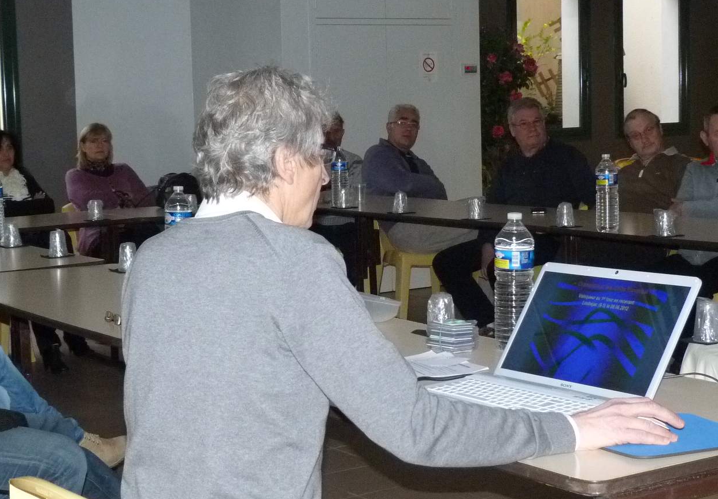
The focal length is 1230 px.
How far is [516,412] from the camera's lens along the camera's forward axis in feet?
6.16

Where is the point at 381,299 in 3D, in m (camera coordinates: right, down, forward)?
(0.06, 0.13, 3.17)

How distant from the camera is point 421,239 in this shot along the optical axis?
6.54 meters

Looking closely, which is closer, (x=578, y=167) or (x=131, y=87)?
(x=578, y=167)

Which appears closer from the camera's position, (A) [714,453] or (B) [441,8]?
(A) [714,453]

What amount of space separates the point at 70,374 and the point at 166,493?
450cm

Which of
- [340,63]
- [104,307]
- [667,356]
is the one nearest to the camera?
[667,356]

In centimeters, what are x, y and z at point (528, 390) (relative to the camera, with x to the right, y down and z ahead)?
(32, 26, 230)

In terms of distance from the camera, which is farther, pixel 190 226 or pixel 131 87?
pixel 131 87

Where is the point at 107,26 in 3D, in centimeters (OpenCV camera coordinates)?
(-180, -159, 880)

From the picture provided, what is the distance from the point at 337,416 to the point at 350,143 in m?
6.41

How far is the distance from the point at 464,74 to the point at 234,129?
7456 millimetres

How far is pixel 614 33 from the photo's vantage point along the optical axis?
37.6 ft

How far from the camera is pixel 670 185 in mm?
6051

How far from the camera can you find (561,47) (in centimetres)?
1123

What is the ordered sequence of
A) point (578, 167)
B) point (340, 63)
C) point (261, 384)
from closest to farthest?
1. point (261, 384)
2. point (578, 167)
3. point (340, 63)

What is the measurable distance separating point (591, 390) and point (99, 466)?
1.24m

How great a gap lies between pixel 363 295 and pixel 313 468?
1.32 metres

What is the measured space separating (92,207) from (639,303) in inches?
177

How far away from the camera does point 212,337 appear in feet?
5.53

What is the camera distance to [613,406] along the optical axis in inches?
76.7

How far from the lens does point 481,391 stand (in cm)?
231

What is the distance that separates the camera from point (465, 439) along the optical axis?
178cm
